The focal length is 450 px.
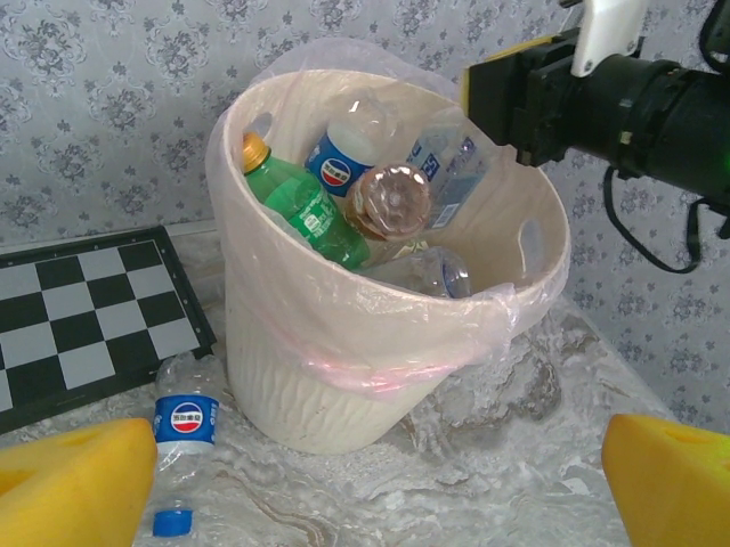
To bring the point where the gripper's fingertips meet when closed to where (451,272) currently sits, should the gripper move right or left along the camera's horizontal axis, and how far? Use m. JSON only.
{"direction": "right", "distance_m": 0.049}

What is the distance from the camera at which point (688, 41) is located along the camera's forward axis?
1.997 ft

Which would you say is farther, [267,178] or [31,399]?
[31,399]

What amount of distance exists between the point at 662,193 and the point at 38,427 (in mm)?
840

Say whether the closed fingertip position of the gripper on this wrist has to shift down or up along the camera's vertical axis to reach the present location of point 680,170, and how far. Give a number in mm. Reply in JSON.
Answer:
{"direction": "up", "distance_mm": 88}

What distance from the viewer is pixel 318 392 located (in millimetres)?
344

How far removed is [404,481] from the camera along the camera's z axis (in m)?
0.477

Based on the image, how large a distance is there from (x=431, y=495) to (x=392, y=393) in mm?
225

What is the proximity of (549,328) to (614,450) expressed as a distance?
653 millimetres

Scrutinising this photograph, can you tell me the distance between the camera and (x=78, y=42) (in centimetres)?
41.9

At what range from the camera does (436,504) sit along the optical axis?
18.53 inches

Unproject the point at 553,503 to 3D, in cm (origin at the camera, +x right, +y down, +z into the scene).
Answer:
(21.1, 26.4, 51.0)

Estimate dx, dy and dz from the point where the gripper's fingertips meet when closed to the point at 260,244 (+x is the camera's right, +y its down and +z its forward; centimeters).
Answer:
(-6.5, -5.2, 16.5)

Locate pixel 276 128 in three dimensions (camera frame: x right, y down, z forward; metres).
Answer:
(-0.080, -0.125, 0.381)

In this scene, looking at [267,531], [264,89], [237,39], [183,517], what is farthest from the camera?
[237,39]

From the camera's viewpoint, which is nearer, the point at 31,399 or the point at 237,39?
the point at 31,399

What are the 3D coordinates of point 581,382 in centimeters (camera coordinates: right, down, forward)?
(30.5, 15.7, 64.4)

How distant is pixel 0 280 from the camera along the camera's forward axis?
44.7 cm

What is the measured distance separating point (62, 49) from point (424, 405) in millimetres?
531

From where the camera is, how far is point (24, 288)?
44.9 centimetres

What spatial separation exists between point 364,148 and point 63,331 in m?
0.342

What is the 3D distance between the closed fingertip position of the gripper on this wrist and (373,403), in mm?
263

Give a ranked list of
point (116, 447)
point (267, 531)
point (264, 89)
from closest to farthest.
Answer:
point (116, 447), point (264, 89), point (267, 531)

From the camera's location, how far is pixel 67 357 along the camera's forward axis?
1.376 feet

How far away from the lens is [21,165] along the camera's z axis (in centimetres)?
47.7

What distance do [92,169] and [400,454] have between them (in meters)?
0.483

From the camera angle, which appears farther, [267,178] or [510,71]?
[267,178]
